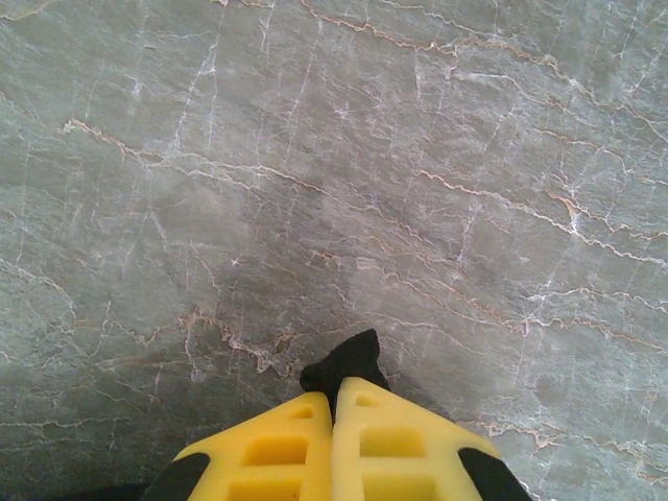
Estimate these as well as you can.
How far from the camera would you say the surface at (208, 75) is?
approximately 146 mm
Determine whether the surface at (334, 288) is located at a distance greater than 400 mm from the camera.
no
Give the depth of the surface at (130, 166) relative to the camera.
approximately 146 mm
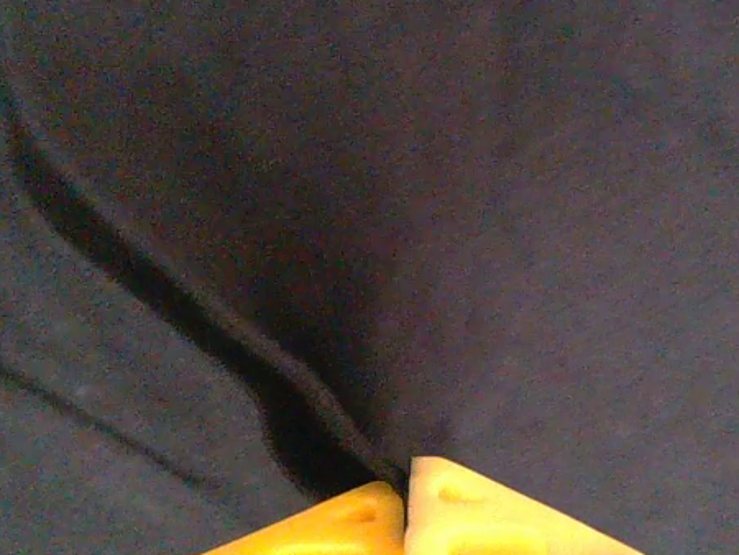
How far from the camera would you say the surface at (674, 550) is?
approximately 195 mm
Determine whether the surface at (330, 176) is located at a distance greater than 100 mm from the camera.
yes
Give the depth of the surface at (94, 480) relative to the camera.
approximately 146 mm
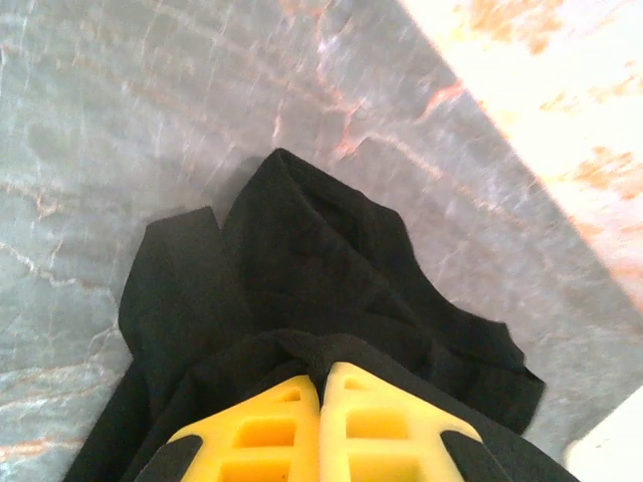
How far from the camera would you say the surface at (628, 217) is?
approximately 297 mm
Determine whether the surface at (445, 18) is located at a distance greater than 100 mm from the camera.
yes
Give the depth of the surface at (449, 23) relative to the camera.
approximately 222 mm
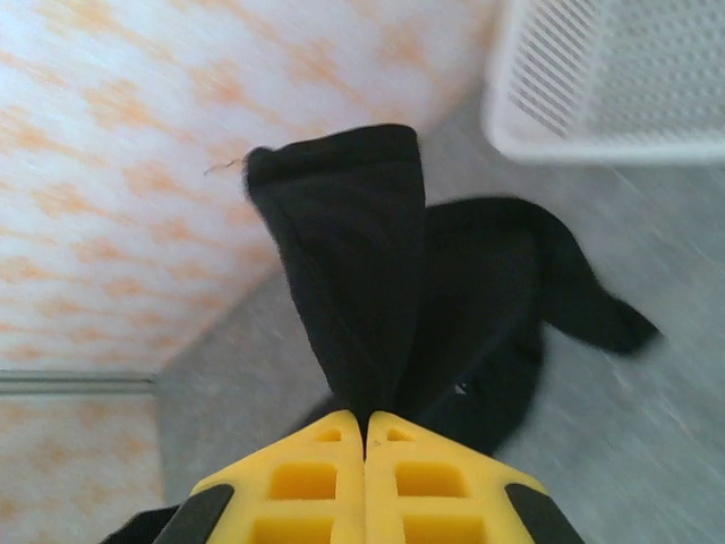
How far from the camera would you say the surface at (103, 507) is?
approximately 729 mm
Determine whether the surface at (340, 219) is located at a distance greater than 100 mm from the camera.
yes
Give the depth of the surface at (684, 415) relative to the camera.
approximately 319 mm
